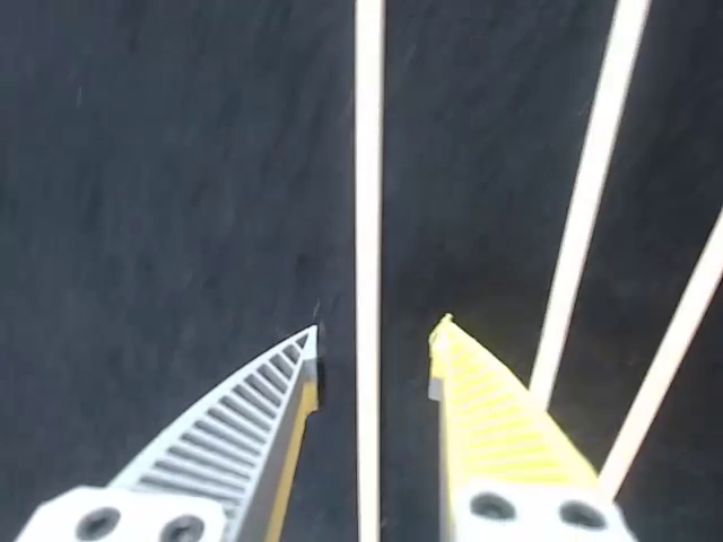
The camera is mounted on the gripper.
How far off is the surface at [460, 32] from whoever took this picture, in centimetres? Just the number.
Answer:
13.3
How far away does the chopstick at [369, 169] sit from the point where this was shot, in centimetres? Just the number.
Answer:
14.2
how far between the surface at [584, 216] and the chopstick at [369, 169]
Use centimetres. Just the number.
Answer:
6.0
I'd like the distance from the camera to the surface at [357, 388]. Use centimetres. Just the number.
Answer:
15.5
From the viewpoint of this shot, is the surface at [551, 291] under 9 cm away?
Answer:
No.
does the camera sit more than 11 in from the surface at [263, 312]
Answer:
No.
